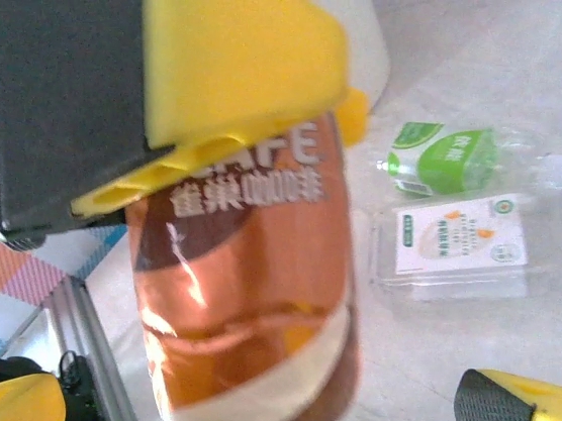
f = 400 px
Which has fewer pixel columns between it and the image's right edge: the white-label bottle @ (451, 237) or the brown-label bottle @ (238, 303)?
(A) the white-label bottle
(B) the brown-label bottle
Answer: A
If something were placed exactly halfway between the brown-label bottle @ (238, 303) and the green-label bottle @ (435, 156), would it appear to the right of the brown-label bottle @ (238, 303)?
(A) yes
(B) no
Answer: A
Suppose the image is cut in two down the middle and only the left piece is saved. Is the green-label bottle @ (435, 156) in the saved piece?
(A) yes
(B) no
Answer: B
For an observer way out past the brown-label bottle @ (238, 303) and the green-label bottle @ (435, 156), facing the camera, which would be the foreground object, the green-label bottle @ (435, 156) or the brown-label bottle @ (238, 303)?
(A) the green-label bottle
(B) the brown-label bottle
Answer: A
